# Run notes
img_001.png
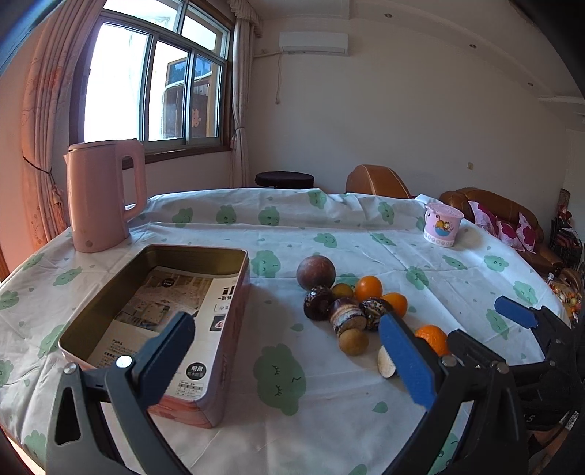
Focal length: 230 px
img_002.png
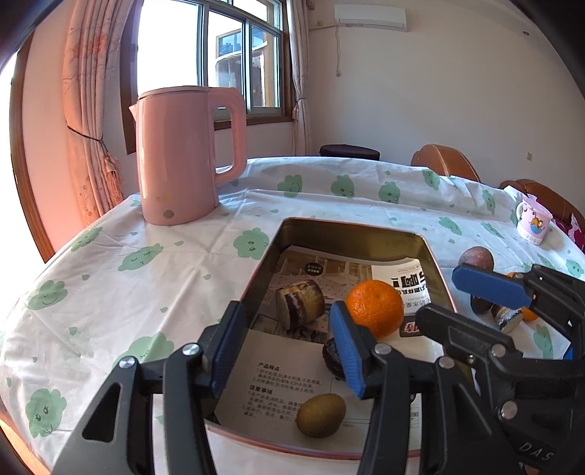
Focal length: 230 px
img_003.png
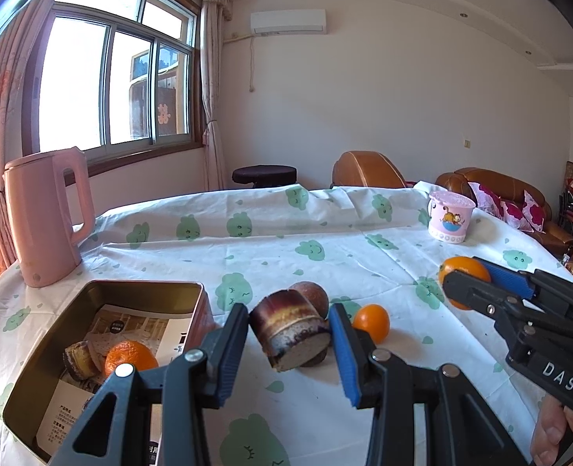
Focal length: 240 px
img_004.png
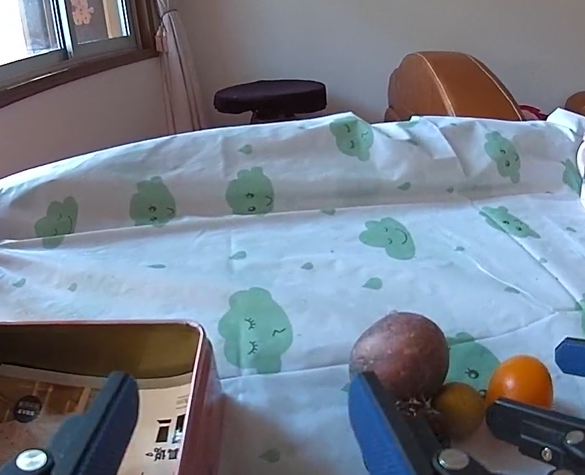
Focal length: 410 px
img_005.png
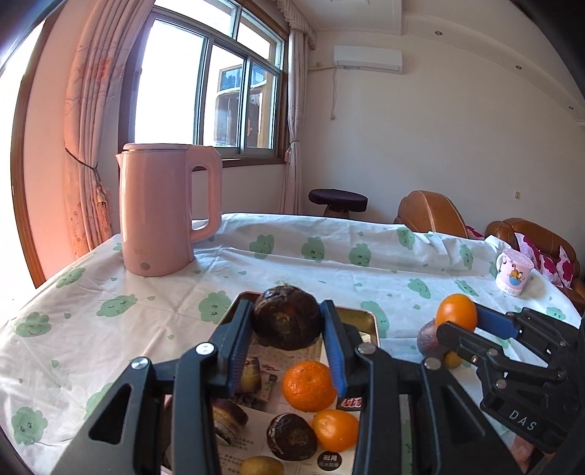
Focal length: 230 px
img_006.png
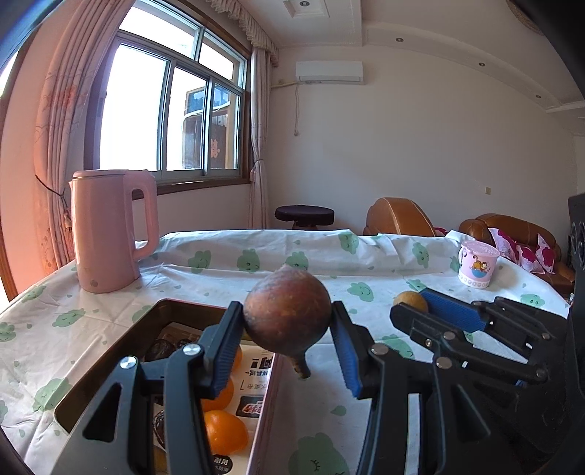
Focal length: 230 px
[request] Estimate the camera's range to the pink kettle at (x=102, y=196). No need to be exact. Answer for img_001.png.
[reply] 309 mm.
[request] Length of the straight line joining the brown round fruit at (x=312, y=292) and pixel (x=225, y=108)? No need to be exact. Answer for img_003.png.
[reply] 2618 mm.
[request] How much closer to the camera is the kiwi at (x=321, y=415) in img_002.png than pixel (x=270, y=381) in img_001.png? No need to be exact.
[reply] 68 mm.
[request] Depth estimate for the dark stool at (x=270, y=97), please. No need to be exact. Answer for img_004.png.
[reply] 1925 mm.
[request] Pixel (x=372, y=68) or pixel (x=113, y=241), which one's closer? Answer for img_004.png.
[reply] Pixel (x=113, y=241).
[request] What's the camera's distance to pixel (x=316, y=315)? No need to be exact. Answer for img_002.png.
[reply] 160 mm.
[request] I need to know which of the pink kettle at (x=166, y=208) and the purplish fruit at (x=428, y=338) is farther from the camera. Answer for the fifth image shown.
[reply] The pink kettle.
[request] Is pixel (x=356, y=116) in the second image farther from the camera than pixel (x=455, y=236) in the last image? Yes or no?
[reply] Yes.
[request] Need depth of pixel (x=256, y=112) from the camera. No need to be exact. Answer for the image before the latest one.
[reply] 1842 mm.
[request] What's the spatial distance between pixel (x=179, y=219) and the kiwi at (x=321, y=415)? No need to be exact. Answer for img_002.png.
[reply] 316 mm.
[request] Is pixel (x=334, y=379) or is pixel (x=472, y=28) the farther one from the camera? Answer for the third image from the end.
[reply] Pixel (x=472, y=28).
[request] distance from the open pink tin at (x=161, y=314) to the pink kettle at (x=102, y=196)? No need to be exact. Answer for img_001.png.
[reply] 287 mm.
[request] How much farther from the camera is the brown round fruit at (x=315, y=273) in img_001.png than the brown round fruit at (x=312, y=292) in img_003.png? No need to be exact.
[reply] 52 mm.
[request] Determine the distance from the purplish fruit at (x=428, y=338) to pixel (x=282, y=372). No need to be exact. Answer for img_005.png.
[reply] 158 mm.
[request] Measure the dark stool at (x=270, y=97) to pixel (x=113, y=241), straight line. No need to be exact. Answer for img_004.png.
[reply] 1743 mm.
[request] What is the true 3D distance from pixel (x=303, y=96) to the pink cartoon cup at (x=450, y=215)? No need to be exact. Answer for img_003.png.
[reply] 2294 mm.
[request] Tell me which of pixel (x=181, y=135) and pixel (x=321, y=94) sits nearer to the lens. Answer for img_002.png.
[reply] Pixel (x=181, y=135).
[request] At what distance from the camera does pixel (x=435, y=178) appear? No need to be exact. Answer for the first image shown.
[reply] 2163 mm.
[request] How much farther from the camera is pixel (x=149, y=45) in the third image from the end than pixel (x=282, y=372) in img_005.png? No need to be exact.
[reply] 1832 mm.
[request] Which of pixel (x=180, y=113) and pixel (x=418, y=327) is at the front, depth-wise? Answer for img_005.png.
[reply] Pixel (x=418, y=327).
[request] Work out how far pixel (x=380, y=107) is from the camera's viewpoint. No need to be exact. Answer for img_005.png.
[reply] 1949 mm.
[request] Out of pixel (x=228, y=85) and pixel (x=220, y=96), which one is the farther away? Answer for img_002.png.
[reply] Pixel (x=228, y=85).
